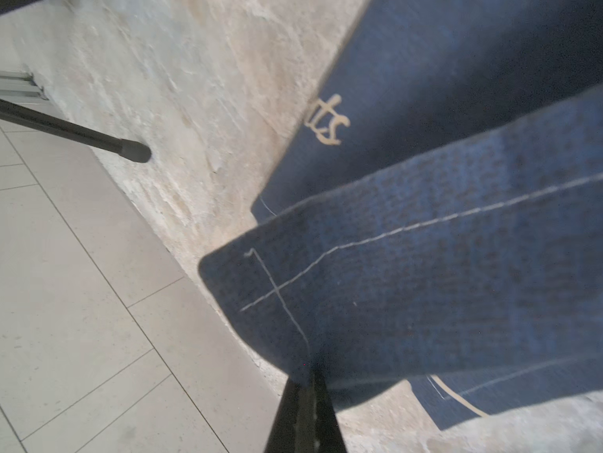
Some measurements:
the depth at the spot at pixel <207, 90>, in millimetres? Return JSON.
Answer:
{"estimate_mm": 205}
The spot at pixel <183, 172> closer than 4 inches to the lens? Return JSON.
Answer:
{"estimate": false}
